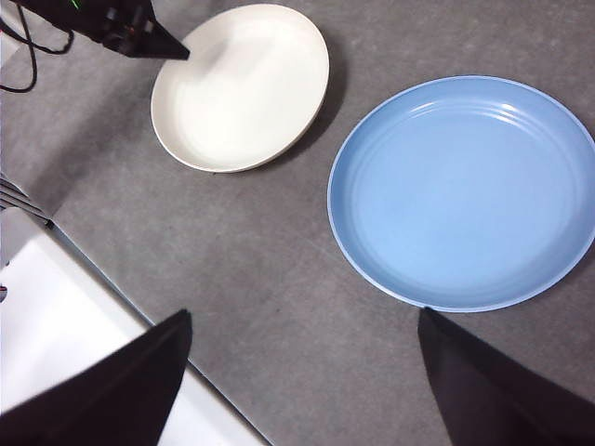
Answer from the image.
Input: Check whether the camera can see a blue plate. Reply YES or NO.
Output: YES.
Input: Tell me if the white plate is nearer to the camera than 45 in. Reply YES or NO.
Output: YES.
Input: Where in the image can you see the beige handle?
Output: I can't find the beige handle in this picture.
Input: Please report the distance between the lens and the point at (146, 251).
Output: 16.8 in.
